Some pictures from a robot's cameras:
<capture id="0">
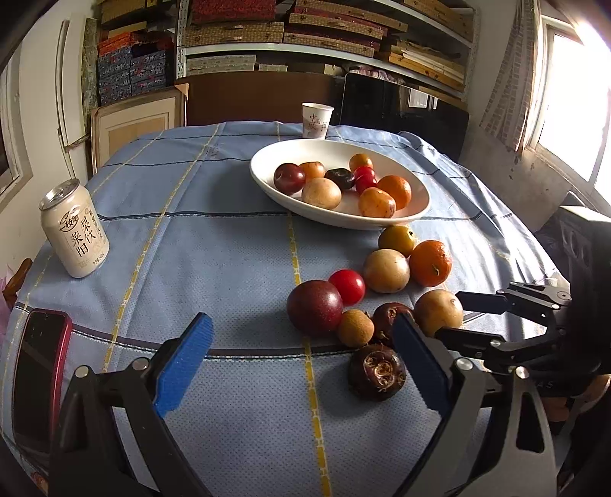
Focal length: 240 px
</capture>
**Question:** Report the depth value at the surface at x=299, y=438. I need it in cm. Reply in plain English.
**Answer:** 11.1 cm.

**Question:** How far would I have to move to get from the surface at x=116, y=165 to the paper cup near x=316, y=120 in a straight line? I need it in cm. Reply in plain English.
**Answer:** I'd say 43.6 cm.

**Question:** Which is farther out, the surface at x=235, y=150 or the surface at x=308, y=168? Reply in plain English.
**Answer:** That's the surface at x=235, y=150.

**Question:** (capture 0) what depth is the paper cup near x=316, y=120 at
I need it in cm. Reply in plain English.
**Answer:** 46.1 cm or so.

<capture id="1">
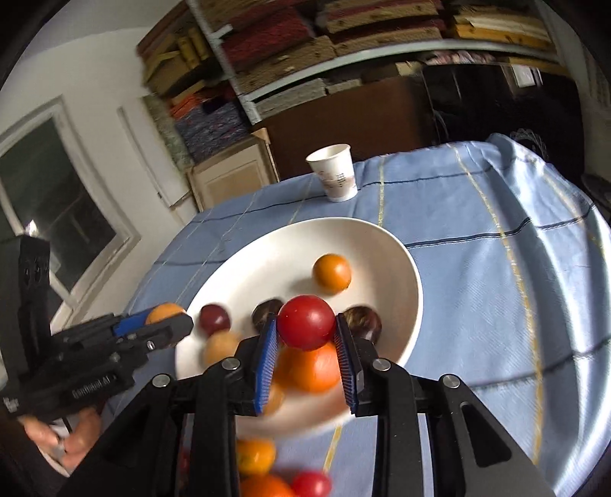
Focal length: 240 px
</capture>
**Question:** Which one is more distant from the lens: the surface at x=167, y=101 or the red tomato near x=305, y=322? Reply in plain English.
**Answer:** The surface at x=167, y=101 is more distant.

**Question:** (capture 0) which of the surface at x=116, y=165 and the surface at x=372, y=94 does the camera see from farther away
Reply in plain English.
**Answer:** That would be the surface at x=372, y=94.

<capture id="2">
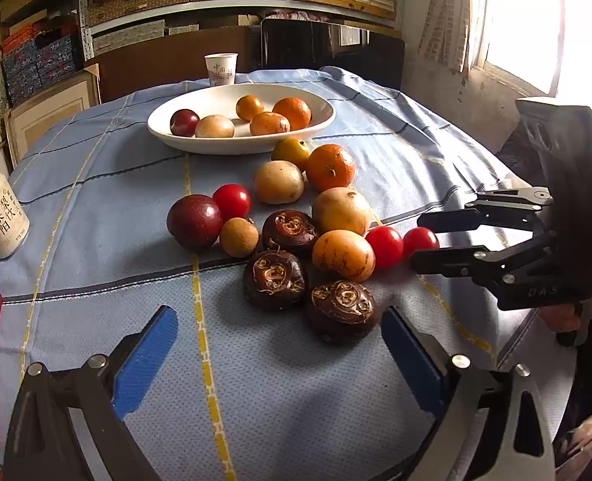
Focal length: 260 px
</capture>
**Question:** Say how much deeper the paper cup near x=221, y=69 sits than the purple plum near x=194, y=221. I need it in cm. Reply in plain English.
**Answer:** 27.4 cm.

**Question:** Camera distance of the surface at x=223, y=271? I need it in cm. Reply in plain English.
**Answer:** 17.0 cm or so.

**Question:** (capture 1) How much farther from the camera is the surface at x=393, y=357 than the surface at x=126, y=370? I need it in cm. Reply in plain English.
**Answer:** 5.4 cm.

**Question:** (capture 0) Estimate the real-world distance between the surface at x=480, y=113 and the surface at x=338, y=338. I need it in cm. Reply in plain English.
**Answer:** The distance is about 184.6 cm.

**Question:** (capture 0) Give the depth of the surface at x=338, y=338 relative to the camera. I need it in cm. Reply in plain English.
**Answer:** Close to 17.0 cm.

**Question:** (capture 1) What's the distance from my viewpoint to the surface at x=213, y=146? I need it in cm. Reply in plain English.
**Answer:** Maybe 136.3 cm.

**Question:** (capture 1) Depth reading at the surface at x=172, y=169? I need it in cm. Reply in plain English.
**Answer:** I'd say 133.5 cm.

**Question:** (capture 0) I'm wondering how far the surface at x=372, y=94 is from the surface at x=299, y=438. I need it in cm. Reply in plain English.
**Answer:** I'd say 143.0 cm.

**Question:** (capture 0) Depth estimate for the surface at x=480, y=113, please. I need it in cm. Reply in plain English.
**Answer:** That's 107.0 cm.

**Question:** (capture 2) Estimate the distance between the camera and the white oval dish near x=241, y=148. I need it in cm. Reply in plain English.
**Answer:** Roughly 23.8 cm from the viewpoint.

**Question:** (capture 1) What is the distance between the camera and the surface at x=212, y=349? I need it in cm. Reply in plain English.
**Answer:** I'd estimate 19.6 cm.

